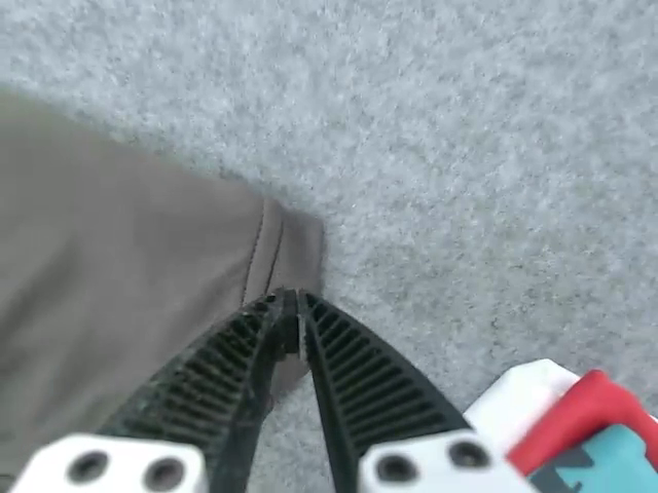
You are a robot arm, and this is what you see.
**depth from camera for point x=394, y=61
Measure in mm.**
162 millimetres

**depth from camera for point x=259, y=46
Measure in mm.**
158 millimetres

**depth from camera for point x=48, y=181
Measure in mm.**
160 millimetres

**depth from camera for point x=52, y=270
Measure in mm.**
165 millimetres

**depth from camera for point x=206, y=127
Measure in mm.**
161 millimetres

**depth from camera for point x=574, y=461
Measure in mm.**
142 millimetres

